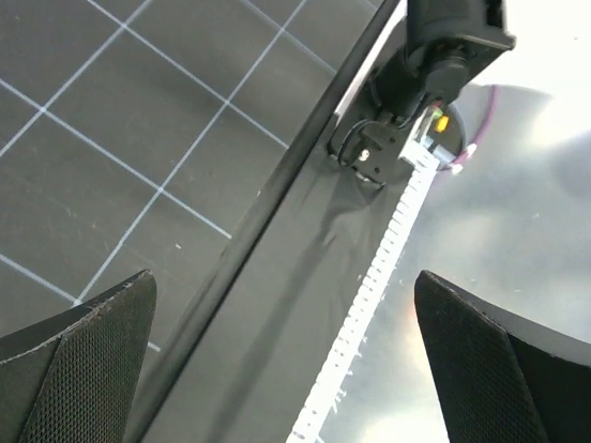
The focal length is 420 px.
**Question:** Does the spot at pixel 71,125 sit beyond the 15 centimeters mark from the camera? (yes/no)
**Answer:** Yes.

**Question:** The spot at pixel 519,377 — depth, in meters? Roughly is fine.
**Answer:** That's 0.08 meters.

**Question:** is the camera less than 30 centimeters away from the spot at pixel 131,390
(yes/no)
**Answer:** Yes.

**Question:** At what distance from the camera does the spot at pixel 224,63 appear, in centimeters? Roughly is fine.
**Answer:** Its depth is about 40 centimeters.

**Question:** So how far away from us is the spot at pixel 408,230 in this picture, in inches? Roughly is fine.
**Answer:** The camera is 17 inches from the spot at pixel 408,230.

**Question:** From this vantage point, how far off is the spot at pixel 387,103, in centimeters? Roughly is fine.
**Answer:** Depth: 42 centimeters.

